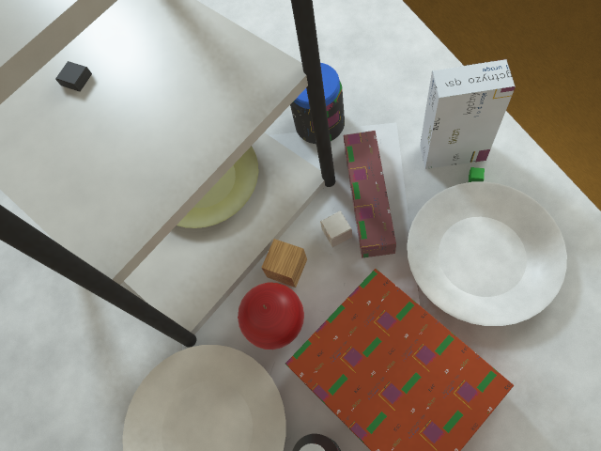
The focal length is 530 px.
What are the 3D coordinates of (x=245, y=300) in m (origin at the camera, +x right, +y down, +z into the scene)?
(-0.066, 0.090, 0.640)

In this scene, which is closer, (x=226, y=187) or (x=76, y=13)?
(x=76, y=13)

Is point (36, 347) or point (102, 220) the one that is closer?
point (102, 220)

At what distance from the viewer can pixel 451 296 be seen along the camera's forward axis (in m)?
0.666

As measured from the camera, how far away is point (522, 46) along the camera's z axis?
6.255 ft

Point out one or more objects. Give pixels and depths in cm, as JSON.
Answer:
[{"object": "plate", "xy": [486, 254], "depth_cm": 68.9}, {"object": "cube", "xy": [336, 228], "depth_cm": 69.8}, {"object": "block", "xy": [285, 262], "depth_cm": 67.7}]

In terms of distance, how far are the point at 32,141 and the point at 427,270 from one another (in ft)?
1.575

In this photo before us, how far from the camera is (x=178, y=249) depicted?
73.0 cm

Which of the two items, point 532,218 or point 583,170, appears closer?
point 532,218

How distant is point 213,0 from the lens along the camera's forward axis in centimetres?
92.8

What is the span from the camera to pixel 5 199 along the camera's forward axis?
0.818 meters

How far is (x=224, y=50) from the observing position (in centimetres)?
56.2

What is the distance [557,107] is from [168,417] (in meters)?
1.659

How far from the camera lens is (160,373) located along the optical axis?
666mm

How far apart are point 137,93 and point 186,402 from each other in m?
0.374

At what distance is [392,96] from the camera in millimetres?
806

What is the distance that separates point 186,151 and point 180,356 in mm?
284

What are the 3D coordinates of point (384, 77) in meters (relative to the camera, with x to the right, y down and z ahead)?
(0.130, -0.228, 0.821)
